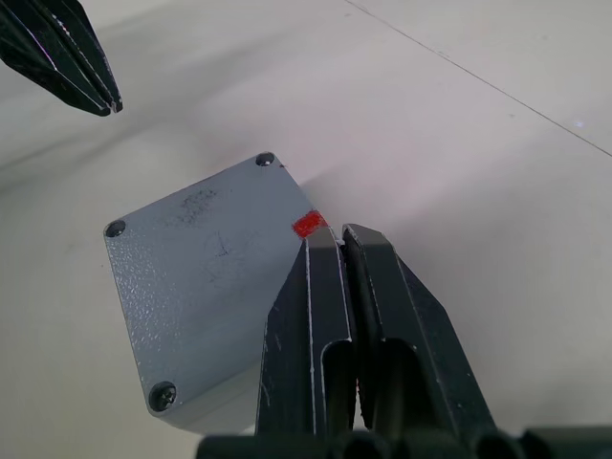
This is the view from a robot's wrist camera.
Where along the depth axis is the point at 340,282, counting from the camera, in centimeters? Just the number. 7.0
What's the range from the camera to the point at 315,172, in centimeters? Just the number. 21.9
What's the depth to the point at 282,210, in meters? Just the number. 0.133
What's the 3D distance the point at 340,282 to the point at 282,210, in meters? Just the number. 0.067
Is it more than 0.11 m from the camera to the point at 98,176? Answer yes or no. Yes.
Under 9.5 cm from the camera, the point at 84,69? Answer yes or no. No.
